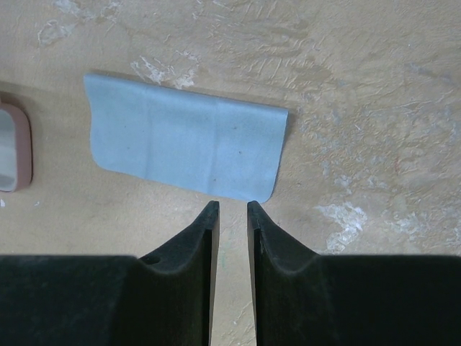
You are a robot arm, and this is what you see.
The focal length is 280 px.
width check, the light blue cloth @ <184, 144> vs 2 inches: is it wider
True or false?

True

